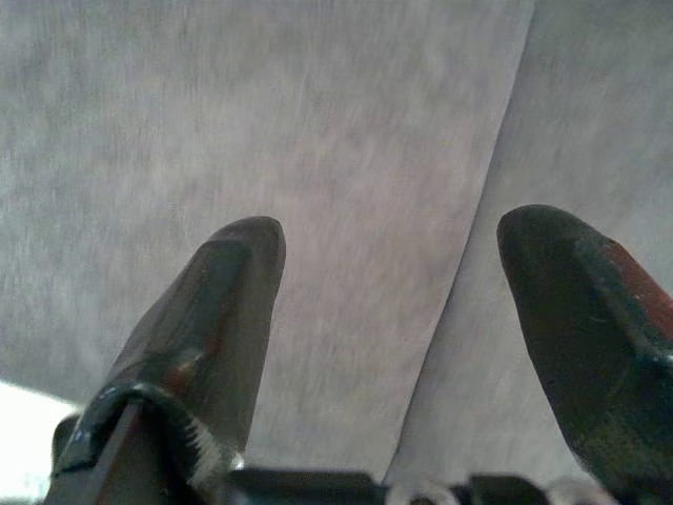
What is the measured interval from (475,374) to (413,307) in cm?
5.6

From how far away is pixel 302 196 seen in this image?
0.247 m

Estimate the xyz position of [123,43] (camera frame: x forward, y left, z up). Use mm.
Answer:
(253, 128, 118)

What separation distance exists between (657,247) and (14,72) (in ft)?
1.293

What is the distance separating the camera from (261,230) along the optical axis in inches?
3.33

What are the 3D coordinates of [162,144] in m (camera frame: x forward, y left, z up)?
(0.245, 0.101, 0.056)

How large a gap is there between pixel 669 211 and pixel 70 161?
353 mm

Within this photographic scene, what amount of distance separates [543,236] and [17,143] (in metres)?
0.285

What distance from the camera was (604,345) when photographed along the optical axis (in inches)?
2.49

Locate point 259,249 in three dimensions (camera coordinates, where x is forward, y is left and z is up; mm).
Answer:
(78, 14, -2)

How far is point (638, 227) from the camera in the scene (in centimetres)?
25.2

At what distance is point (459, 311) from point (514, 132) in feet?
0.397

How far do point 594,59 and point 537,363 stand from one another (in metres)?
0.275

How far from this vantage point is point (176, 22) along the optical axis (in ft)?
0.842

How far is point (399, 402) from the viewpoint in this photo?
0.264m

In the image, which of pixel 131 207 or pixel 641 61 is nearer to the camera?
pixel 131 207

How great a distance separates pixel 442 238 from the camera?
26.0 centimetres

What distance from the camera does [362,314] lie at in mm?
252

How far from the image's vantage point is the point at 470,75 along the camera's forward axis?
10.73 inches
